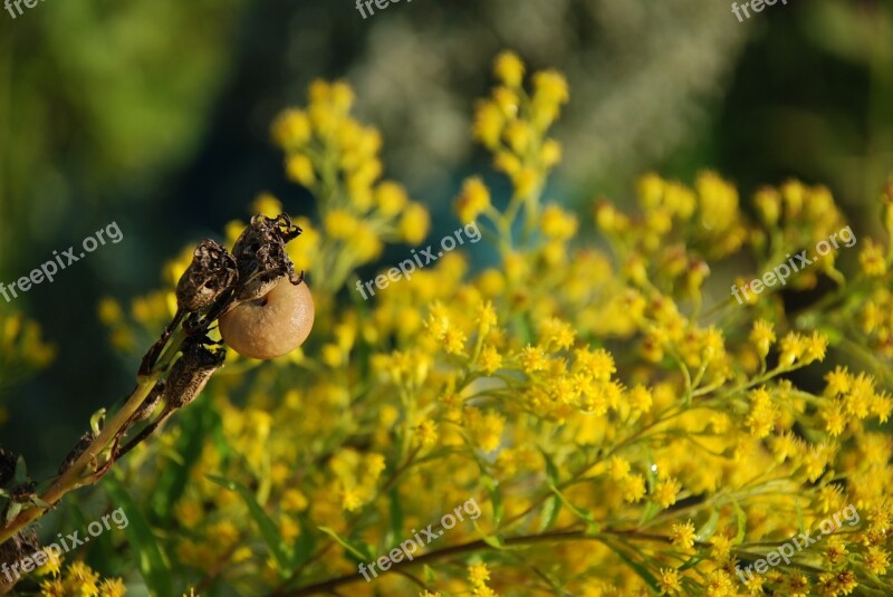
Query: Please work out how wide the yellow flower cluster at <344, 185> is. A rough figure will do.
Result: about 2 centimetres
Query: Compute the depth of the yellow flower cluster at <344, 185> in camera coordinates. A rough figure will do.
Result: about 28 centimetres
